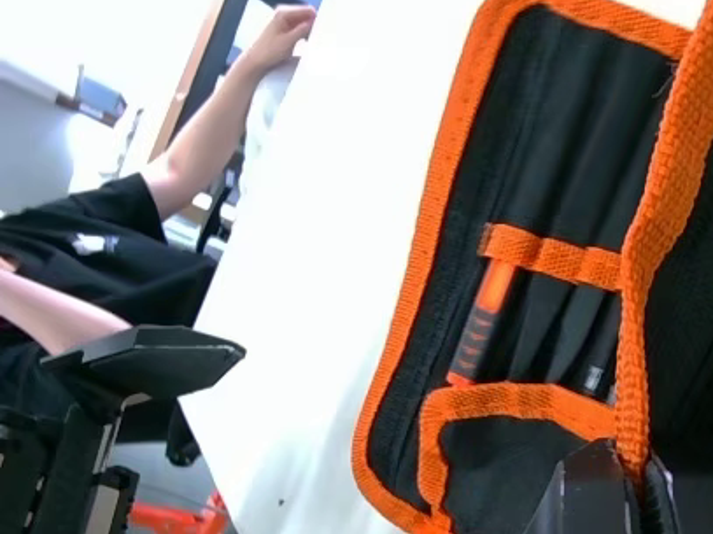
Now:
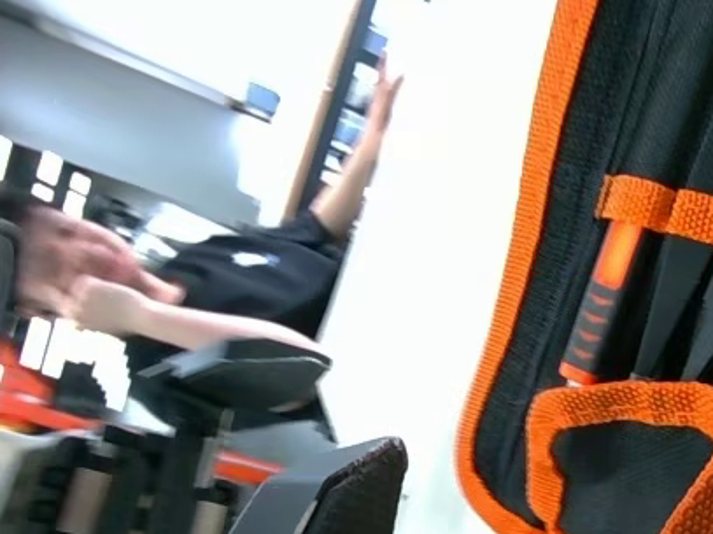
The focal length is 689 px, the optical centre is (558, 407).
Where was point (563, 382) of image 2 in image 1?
[449, 385]
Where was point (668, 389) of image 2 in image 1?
[532, 389]
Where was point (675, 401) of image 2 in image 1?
[537, 399]
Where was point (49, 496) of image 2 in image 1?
out of view
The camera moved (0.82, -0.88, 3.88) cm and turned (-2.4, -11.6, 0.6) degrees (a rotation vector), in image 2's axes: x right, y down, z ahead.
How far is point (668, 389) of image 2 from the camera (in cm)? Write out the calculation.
Match in image 1: (532, 389)
Lens distortion: small
With the camera's turn undone = (532, 389) rotated by (2.4, 11.6, -0.6) degrees = (672, 359)
Disparity in y = 359 - 389 = -30 px
Pixels from centre = 359 - 407 = -48 px
Depth = (focal length * move down - pixels from centre * move ahead) / disparity = (689 * (-0.88) - (-48) * 3.88) / (-30) = (-606.32 - (-186.24)) / (-30) = -420.08 / (-30) = 14.0 cm
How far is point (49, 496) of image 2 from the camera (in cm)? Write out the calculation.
Match in image 1: out of view, so can't triangulate
Depth by eye ~ 18.4 cm
